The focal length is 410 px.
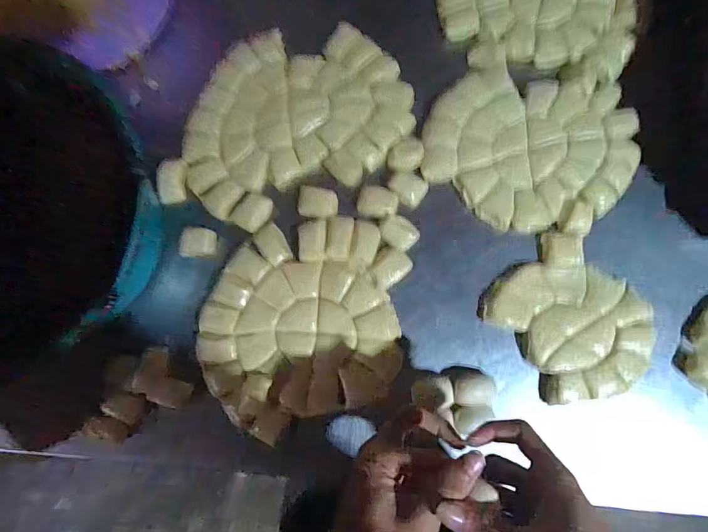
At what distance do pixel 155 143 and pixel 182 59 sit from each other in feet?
0.367

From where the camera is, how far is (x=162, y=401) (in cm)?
45.7

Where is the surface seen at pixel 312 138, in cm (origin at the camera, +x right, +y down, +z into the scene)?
(-4.7, -14.4, 47.1)

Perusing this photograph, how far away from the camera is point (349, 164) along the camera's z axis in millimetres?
471

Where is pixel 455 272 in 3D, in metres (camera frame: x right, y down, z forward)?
(0.113, 0.007, 0.462)

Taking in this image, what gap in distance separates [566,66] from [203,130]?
42.4 centimetres

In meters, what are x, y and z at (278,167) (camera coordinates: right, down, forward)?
(-0.085, -0.110, 0.467)

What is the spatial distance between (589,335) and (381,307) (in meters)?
0.223

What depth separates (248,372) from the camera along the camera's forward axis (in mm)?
435

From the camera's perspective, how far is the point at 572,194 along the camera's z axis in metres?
0.459

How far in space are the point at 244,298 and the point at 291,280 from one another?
5.5 centimetres

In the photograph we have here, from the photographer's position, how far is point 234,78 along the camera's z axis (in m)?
0.475

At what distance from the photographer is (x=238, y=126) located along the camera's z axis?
1.541 feet

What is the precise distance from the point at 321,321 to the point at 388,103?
0.260 meters

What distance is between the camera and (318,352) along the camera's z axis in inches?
17.33

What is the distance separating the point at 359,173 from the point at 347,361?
209 millimetres

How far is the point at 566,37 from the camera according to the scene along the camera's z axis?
1.597 ft

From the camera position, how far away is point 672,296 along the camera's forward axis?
0.459m
